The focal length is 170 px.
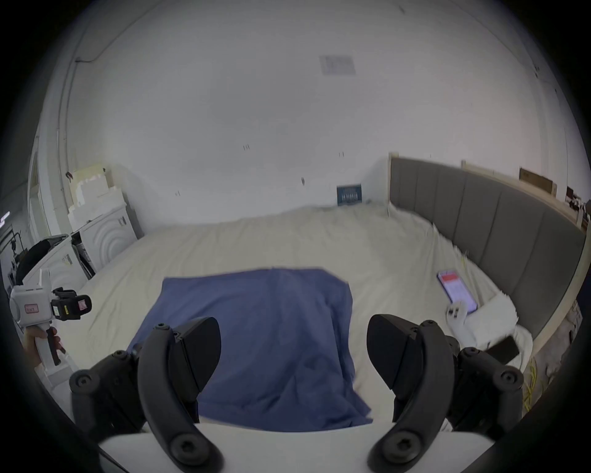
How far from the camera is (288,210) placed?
3.942ft

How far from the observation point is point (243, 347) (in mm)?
332

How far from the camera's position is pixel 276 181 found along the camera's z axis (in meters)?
1.12

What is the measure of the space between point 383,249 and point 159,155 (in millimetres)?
1611

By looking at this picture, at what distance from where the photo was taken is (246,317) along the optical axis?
41.0 cm

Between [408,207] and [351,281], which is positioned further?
[408,207]

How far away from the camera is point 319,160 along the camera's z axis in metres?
1.05

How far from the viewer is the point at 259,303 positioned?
17.74 inches

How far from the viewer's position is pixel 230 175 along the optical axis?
1098 mm

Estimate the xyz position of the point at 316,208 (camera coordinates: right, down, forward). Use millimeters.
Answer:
(132, -179, 1097)

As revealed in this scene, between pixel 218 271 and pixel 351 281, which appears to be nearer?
pixel 351 281

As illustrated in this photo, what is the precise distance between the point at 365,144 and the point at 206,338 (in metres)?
1.24

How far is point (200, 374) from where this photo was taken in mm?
63

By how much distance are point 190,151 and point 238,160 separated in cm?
39.3

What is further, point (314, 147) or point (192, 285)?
point (314, 147)

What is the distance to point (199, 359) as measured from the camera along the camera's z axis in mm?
67

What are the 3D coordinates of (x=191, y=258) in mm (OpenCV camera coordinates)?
(-478, 97, 711)

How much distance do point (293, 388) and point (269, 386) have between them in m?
0.04

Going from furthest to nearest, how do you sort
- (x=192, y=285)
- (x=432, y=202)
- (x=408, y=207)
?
(x=408, y=207) → (x=432, y=202) → (x=192, y=285)

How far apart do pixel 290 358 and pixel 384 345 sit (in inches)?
11.27

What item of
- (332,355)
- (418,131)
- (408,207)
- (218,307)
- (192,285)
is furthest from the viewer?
(418,131)

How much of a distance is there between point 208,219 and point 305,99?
3.594 ft

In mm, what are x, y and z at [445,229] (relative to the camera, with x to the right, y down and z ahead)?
(584, -29, 520)
